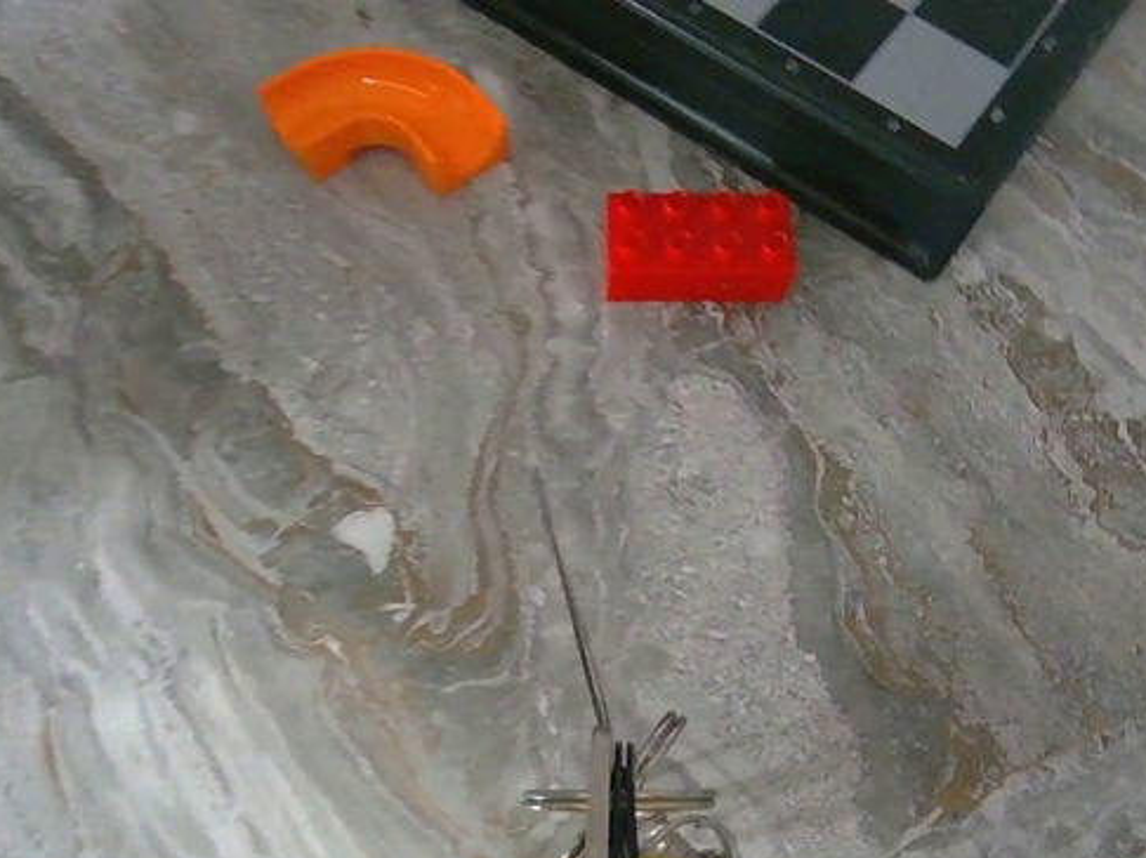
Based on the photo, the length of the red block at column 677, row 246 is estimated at 2.4 inches.
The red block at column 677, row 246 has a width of 1.4 inches.
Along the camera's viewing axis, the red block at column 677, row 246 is 12.0 inches out.
